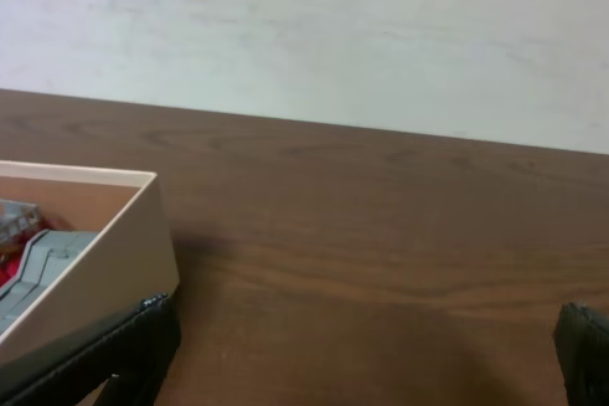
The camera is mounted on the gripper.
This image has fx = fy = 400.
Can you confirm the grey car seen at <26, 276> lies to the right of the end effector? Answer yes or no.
no
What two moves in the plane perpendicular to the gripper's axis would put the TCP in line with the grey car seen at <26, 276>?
left 19.0 cm and down 7.0 cm
